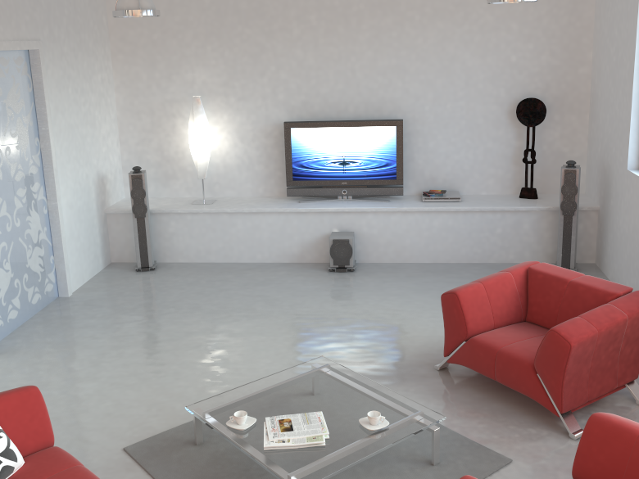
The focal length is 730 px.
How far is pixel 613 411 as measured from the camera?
193 inches

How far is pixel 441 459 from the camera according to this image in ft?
14.4

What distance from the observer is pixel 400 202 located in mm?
8220

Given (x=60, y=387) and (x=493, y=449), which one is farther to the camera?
(x=60, y=387)

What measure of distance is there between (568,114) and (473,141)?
42.7 inches

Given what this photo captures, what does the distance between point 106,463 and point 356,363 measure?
6.77 ft

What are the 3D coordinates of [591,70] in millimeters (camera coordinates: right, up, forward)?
(3008, 1870, 7992)

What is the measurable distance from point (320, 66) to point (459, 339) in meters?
4.18

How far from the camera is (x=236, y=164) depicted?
8717 mm

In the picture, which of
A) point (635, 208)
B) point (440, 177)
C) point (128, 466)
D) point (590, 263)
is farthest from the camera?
point (440, 177)

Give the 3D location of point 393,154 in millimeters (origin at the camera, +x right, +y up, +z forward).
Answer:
(844, 970, 8236)

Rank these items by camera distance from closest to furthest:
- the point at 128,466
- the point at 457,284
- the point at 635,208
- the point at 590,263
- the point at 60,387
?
1. the point at 128,466
2. the point at 60,387
3. the point at 635,208
4. the point at 457,284
5. the point at 590,263

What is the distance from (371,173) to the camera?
8319 millimetres

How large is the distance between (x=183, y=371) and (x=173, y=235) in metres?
2.99

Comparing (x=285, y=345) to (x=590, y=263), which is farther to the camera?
(x=590, y=263)

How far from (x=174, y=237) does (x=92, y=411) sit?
11.5 ft

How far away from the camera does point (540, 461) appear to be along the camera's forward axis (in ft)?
14.3

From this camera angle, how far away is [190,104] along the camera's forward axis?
28.1ft

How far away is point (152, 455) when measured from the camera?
14.9 feet

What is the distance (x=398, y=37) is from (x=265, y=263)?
2.98 meters

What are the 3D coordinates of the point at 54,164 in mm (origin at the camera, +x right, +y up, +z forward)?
(-2599, 732, 7102)

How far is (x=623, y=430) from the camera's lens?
3384mm

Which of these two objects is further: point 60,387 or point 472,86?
point 472,86
